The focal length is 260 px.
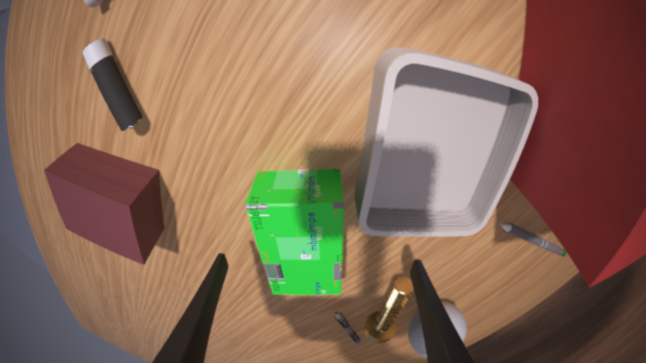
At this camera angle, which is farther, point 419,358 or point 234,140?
point 419,358

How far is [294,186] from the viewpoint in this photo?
122 millimetres

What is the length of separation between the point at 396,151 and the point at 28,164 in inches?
12.10

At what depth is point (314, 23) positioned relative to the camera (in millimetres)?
94

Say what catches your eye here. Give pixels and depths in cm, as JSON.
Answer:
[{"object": "block", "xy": [108, 201], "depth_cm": 10.4}, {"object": "bolt", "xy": [389, 313], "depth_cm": 18.6}, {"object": "box", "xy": [299, 229], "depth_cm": 11.9}, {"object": "battery", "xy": [112, 84], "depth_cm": 9.2}, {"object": "tray", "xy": [438, 144], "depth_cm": 12.3}, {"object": "pen", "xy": [347, 327], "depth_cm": 22.9}]

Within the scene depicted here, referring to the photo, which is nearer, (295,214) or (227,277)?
(295,214)

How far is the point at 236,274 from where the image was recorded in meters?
0.190

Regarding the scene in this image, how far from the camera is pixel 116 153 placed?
0.417 ft

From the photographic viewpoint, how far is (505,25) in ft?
0.288

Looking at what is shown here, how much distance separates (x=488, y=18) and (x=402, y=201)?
10.8 cm

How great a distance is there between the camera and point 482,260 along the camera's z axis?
0.185 m

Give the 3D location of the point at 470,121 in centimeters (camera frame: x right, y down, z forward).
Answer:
(7.4, -3.0, 11.5)

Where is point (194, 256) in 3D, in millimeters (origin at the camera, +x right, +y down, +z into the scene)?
(-99, 58, 179)

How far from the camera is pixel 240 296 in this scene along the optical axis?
210 mm

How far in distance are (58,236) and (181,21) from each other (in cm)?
28.8

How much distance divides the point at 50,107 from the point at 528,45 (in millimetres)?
289

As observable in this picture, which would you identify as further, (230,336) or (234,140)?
(230,336)

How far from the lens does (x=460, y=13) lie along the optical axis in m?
0.088
